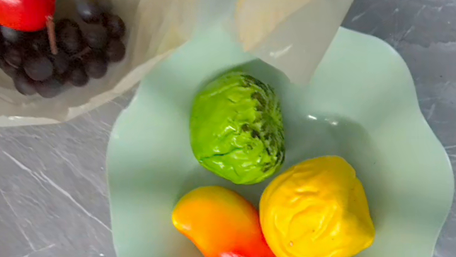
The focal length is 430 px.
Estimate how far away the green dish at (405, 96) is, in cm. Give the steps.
True span ≈ 22.5 cm
Edge pixels: (109, 203), (452, 200)
Span in pixels = √((452 − 109)² + (203 − 200)²) = 343 px
Distance from the camera = focal length × true span / span in pixels = 430 × 22.5 / 343 = 28.2 cm
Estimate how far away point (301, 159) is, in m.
0.330
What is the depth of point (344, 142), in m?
0.321
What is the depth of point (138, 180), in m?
0.305
